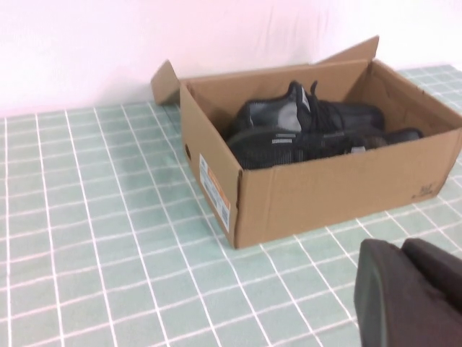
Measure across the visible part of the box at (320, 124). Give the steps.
Actual span: about 34.7 cm
Edge pixels: (188, 159), (430, 95)
Span in the image = sqrt((430 - 188)^2 + (159 - 95)^2) = 250 px
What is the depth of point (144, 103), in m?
0.805
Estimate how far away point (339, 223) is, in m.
0.578
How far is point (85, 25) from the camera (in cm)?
70.6
